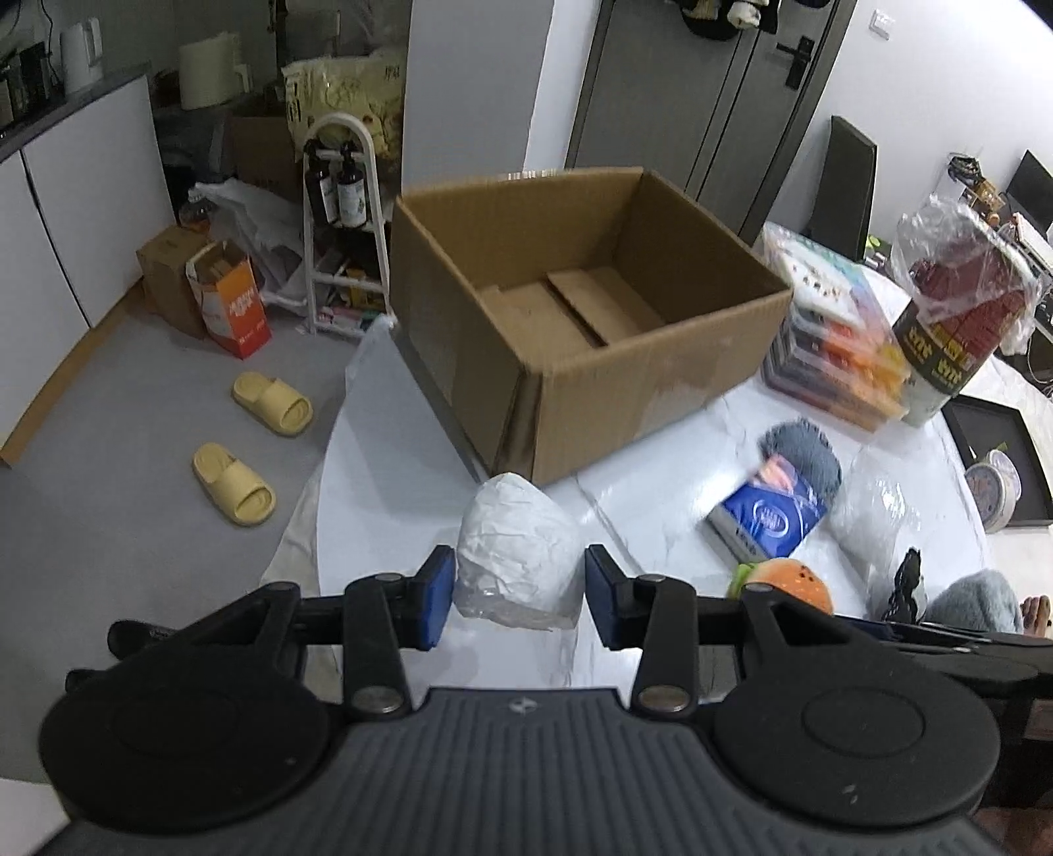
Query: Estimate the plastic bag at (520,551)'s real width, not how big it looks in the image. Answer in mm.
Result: approximately 38 mm
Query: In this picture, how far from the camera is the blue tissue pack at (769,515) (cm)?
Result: approximately 25.6 cm
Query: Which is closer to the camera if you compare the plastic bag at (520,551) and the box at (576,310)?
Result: the plastic bag
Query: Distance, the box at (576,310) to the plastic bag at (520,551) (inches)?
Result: approximately 10.0 in
